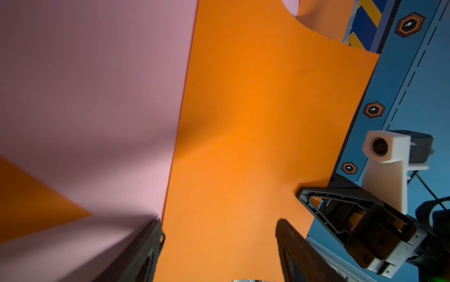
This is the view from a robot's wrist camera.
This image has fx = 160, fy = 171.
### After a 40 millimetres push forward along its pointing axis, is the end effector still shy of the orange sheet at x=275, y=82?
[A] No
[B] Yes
[B] Yes

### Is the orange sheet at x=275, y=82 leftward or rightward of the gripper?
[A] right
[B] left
[A] right

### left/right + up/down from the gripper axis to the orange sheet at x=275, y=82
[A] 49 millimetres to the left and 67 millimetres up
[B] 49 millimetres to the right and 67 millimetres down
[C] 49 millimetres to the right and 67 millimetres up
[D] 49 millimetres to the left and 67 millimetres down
[C] 49 millimetres to the right and 67 millimetres up

